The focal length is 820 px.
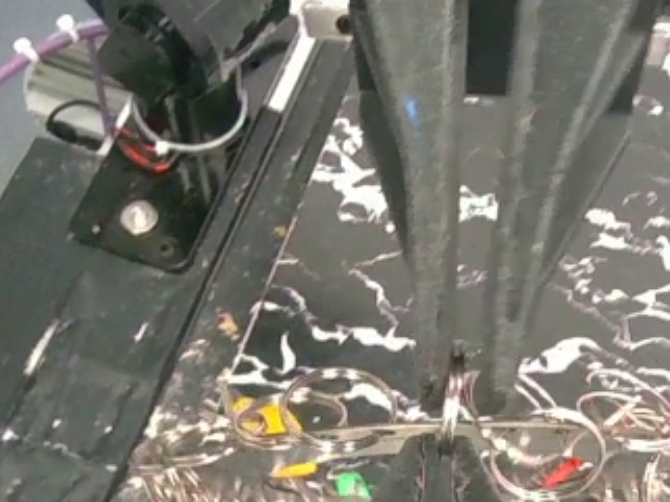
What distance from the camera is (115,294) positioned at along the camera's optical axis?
0.474 m

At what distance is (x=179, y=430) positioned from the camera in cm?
44.3

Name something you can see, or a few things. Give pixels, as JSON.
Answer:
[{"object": "keyring", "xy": [229, 496]}]

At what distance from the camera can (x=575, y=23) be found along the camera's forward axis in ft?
0.397

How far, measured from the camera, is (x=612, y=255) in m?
0.497

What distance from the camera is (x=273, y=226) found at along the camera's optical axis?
50.1cm

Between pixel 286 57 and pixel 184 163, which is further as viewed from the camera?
pixel 286 57

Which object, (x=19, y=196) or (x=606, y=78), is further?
(x=19, y=196)

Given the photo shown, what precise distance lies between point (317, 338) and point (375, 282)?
4.9 centimetres

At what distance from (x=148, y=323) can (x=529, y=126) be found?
0.374 metres

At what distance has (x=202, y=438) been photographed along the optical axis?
1.439 feet

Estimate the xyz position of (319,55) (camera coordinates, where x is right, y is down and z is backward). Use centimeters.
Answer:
(-0.8, -12.7, -56.1)

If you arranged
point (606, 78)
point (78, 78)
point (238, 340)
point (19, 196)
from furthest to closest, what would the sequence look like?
point (78, 78)
point (19, 196)
point (238, 340)
point (606, 78)

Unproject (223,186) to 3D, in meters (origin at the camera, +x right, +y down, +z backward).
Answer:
(-0.064, -0.037, -0.507)

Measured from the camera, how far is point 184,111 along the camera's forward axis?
1.553 feet

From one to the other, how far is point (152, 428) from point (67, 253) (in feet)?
0.368

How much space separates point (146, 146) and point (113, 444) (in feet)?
0.577

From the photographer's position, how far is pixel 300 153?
0.525 meters
